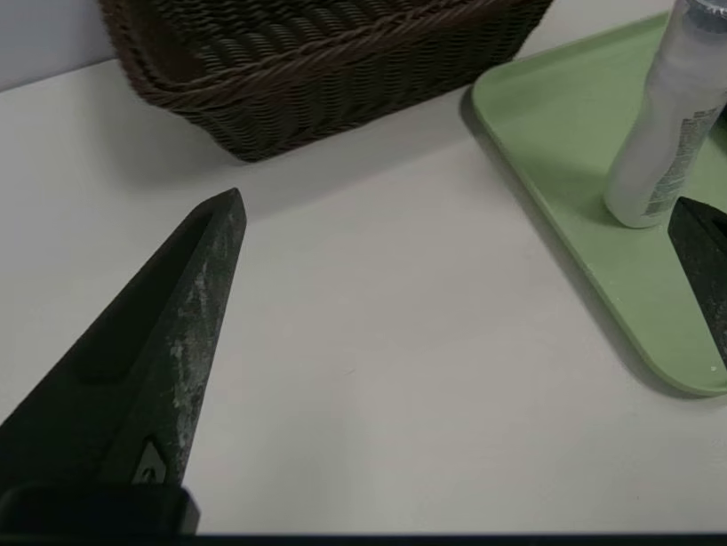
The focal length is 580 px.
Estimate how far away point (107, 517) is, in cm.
5.7
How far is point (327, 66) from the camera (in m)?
0.321
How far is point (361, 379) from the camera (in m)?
0.313
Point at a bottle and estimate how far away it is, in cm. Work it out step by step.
Position in the image: (683, 102)
Edge pixels: (644, 83), (721, 112)
Size in pixels = √((721 - 644)² + (112 - 83)²) = 82 px
Actual size ≈ 3.8 cm
Depth = focal length · actual size / size in pixels = 580 · 3.8 / 82 = 26.9 cm
